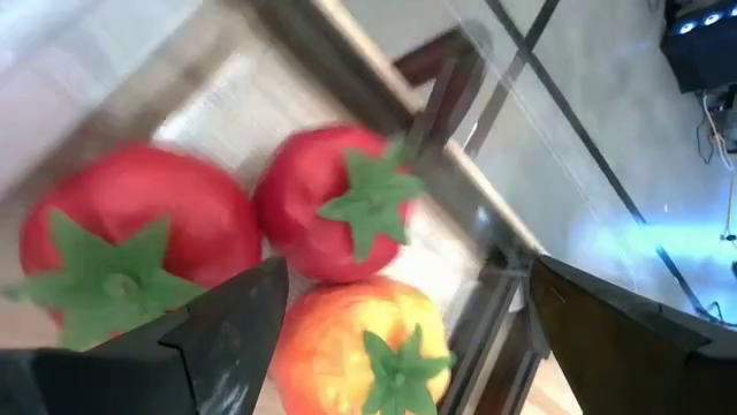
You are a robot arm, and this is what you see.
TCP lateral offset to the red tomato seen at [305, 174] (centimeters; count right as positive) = -3
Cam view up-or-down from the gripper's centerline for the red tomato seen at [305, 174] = up
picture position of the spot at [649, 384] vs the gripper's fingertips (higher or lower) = lower
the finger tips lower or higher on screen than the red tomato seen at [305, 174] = lower
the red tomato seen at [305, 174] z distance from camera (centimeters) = 13
